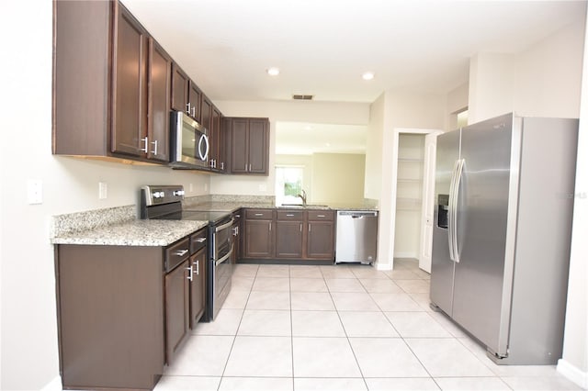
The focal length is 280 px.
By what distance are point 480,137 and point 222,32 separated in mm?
2277

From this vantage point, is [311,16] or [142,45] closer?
[142,45]

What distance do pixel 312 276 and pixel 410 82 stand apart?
278 cm

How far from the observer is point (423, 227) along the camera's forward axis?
13.4 ft

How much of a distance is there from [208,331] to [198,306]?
250mm

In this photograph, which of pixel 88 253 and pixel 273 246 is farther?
pixel 273 246

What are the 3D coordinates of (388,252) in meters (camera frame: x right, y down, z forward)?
(1.36, 0.83, 4.01)

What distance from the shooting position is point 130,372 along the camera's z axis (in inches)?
61.0

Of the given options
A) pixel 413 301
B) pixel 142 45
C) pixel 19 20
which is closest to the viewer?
pixel 19 20

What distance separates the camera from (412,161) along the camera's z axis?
181 inches

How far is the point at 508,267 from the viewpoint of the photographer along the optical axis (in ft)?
6.06

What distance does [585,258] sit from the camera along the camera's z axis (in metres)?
1.72

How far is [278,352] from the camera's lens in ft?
6.45

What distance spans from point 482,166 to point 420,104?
2.22 m

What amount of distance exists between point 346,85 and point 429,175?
1718 millimetres

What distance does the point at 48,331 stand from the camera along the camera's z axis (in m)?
1.48

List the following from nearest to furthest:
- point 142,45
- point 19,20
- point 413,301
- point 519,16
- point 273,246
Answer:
1. point 19,20
2. point 142,45
3. point 519,16
4. point 413,301
5. point 273,246

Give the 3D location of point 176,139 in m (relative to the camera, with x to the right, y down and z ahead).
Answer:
(-0.96, -0.46, 2.26)

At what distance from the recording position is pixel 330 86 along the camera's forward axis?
3.71 meters

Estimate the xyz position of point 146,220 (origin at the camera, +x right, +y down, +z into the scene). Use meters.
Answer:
(-1.20, 0.21, 2.26)

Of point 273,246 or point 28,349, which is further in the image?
point 273,246

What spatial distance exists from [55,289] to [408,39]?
3.14 metres

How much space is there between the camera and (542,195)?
1830 millimetres
